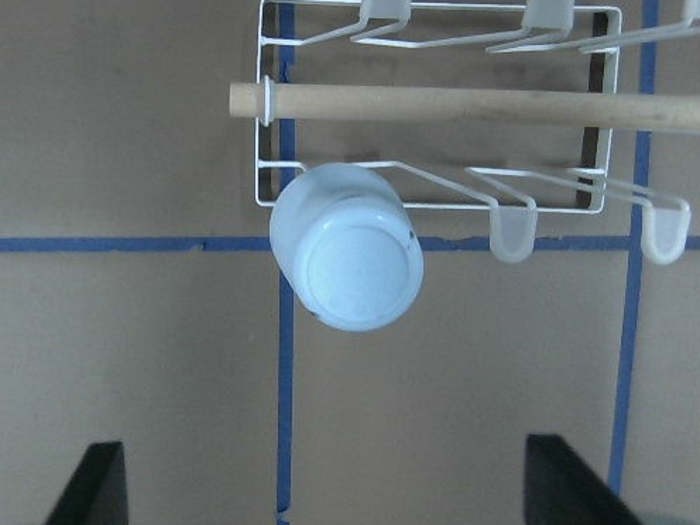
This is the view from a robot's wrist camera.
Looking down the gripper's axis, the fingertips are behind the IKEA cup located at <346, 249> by 4.9 in.
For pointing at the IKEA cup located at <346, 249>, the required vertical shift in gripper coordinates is up.
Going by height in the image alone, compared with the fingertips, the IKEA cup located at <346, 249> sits higher.
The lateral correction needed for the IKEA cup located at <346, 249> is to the right.
